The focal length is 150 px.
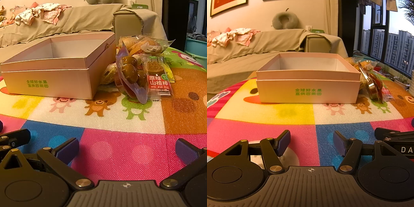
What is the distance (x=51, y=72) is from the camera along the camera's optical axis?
211mm

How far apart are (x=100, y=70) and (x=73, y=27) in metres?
1.318

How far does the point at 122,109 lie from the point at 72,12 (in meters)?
1.438

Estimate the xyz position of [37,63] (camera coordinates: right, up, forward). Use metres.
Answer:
(-0.105, 0.061, 0.208)

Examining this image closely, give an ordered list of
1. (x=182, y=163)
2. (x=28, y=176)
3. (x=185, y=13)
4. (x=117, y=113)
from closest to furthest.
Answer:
(x=28, y=176) < (x=182, y=163) < (x=117, y=113) < (x=185, y=13)

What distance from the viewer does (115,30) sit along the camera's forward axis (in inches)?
29.26

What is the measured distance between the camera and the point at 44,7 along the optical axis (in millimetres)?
1232

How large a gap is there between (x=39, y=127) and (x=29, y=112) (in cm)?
4.8

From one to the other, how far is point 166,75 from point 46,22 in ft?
5.041

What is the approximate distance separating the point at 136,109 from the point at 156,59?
0.128 meters

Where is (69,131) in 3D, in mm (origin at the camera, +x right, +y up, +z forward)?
(-44, -35, 180)

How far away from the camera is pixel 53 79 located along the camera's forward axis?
0.218 m

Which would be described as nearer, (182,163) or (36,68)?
(182,163)

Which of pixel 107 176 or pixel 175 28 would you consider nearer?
pixel 107 176

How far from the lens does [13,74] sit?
0.236 meters

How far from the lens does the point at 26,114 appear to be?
215 mm

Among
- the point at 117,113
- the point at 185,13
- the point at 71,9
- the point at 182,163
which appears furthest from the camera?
the point at 71,9

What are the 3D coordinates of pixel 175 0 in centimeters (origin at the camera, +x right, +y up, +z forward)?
(52.4, 82.5, 84.6)

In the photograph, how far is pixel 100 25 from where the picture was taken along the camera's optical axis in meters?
1.266

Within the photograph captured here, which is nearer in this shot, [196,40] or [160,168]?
[160,168]

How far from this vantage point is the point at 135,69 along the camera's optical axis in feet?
0.649

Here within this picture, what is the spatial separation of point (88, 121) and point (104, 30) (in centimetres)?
127.7

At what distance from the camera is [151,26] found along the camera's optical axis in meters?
0.681
